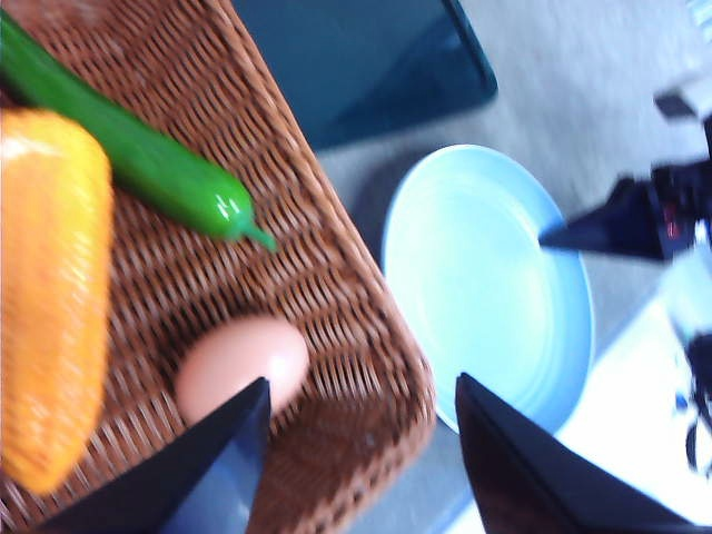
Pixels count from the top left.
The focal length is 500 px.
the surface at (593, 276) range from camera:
44.4 cm
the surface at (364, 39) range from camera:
37.2 cm
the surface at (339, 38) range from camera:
35.9 cm
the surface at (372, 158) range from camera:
34.5 cm
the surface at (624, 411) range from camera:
41.0 cm
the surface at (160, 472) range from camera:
8.1 cm
